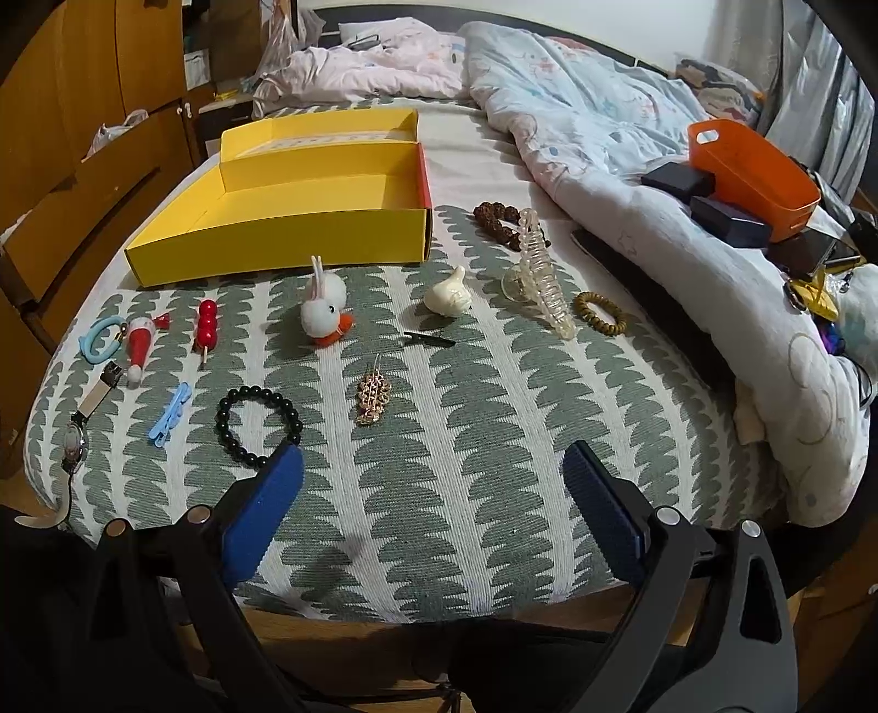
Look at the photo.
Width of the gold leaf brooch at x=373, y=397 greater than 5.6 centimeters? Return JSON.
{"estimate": false}
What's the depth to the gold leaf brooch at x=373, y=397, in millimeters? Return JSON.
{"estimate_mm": 231}
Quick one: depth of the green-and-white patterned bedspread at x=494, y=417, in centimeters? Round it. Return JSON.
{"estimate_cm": 22}
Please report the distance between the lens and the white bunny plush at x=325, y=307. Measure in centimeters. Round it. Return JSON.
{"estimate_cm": 23}
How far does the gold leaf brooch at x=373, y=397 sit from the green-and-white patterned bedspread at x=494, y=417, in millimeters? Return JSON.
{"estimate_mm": 83}
